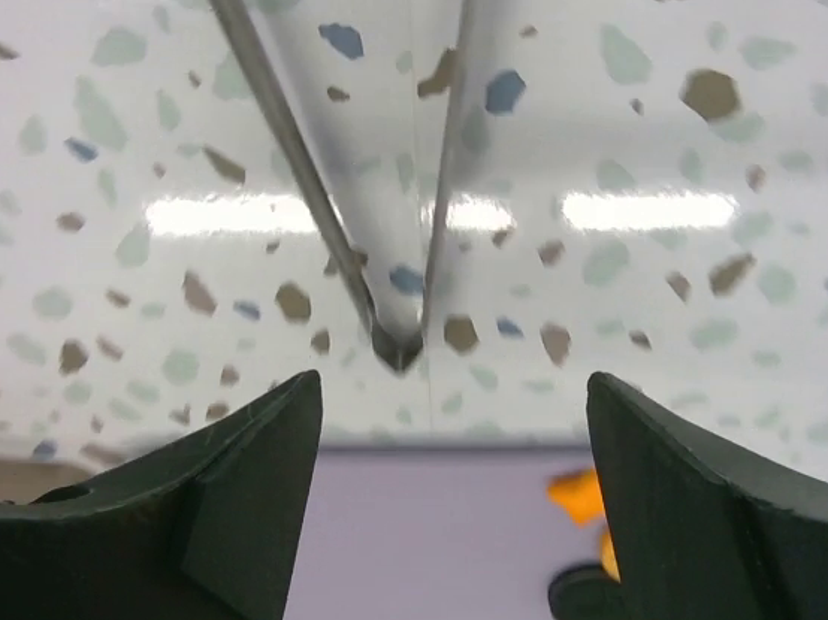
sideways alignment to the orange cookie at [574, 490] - right 6 cm
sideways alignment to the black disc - right 7 cm
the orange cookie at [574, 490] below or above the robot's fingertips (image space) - below
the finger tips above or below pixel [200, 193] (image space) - below
